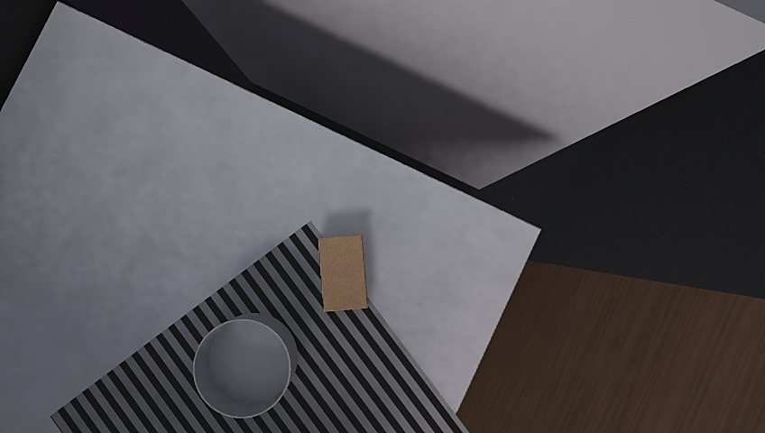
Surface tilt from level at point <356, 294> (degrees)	0°
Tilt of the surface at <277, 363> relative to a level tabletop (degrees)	0°
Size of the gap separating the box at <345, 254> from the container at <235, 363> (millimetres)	60 millimetres
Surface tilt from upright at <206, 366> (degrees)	3°
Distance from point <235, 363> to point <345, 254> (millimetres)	224 millimetres
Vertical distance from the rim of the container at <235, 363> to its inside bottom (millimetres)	51 millimetres
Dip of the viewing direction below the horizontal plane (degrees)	87°
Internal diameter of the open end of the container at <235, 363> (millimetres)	126 millimetres
